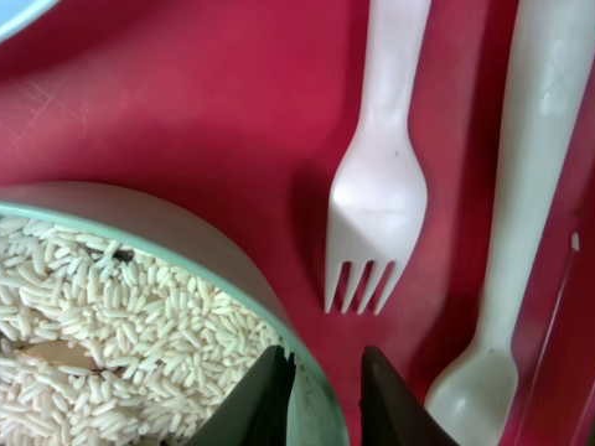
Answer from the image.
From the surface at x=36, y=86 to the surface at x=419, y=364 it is 0.132m.
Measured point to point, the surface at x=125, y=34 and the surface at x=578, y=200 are 0.127m apart.
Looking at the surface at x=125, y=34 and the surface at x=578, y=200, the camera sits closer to the surface at x=125, y=34.
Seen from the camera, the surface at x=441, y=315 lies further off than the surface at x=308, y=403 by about 0.037m.
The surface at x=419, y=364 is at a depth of 0.133m.
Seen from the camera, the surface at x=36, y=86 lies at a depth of 0.091m.
